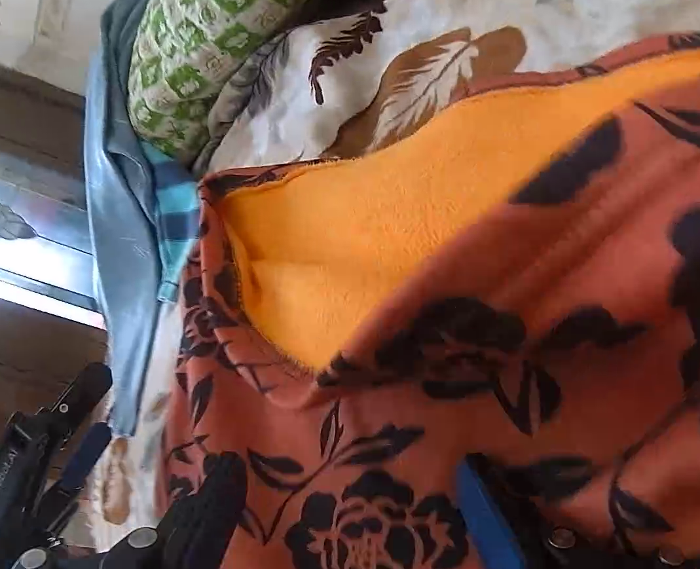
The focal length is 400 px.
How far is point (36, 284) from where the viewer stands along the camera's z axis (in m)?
0.80

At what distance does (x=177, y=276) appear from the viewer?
0.45m

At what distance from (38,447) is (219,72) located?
1.375 feet

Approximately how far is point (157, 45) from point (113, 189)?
0.686ft

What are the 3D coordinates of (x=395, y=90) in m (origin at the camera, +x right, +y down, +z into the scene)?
(0.034, -0.147, 0.275)

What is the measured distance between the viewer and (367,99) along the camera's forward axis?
0.30 metres

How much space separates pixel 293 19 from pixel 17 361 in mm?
956

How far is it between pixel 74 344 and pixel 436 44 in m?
1.02

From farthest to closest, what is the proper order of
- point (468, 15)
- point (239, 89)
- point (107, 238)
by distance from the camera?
point (107, 238) → point (239, 89) → point (468, 15)

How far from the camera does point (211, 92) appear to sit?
1.421 feet

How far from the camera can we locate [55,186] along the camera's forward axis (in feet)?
2.80

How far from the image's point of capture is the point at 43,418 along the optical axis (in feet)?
0.48

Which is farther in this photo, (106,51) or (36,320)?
(36,320)

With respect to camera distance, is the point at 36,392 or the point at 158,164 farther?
the point at 36,392

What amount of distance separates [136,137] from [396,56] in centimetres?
35.2

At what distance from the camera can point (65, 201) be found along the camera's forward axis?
0.87 meters

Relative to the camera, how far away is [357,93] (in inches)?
12.09

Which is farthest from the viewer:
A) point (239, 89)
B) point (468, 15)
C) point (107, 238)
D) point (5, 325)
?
point (5, 325)

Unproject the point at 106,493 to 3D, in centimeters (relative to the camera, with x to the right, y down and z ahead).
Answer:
(-33.7, 27.0, 41.9)

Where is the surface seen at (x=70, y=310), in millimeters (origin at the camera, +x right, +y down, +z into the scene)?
(-718, 36, 853)

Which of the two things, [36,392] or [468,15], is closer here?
[468,15]

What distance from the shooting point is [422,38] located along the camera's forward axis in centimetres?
28.3

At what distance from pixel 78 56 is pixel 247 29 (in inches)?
37.05
